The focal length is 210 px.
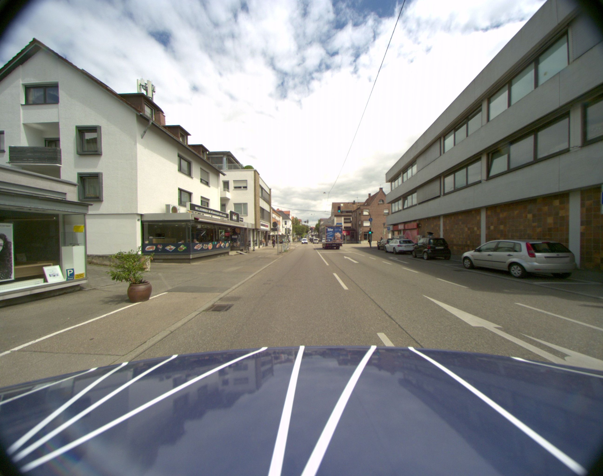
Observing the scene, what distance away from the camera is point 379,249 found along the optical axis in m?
27.8

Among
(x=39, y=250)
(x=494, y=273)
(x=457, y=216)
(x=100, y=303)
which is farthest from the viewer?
(x=457, y=216)

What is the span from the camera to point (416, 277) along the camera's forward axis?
894cm

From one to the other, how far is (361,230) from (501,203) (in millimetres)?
42212

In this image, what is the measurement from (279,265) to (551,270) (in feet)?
38.4

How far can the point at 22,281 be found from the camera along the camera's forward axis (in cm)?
514

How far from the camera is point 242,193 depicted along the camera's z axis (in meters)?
28.8

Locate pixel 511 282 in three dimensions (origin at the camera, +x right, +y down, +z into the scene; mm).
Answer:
(7785, 1591, 7906)

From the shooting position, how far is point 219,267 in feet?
40.4

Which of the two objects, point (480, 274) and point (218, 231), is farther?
point (218, 231)

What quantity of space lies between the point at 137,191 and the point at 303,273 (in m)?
10.8

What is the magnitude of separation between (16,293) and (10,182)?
104 inches

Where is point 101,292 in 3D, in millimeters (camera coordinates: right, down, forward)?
(-6106, 1576, 6436)

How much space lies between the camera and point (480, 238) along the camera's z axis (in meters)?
14.7

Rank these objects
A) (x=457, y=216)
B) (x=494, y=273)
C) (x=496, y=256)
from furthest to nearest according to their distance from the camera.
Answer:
(x=457, y=216) → (x=494, y=273) → (x=496, y=256)

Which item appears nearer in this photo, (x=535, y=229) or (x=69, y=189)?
(x=69, y=189)

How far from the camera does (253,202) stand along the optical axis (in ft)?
94.4

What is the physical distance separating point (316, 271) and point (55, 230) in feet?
30.4

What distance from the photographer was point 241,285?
7.76m

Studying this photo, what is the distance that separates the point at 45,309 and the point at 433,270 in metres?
14.3

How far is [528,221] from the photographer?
36.4 feet

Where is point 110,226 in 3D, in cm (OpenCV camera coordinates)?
(-1128, -79, 1243)
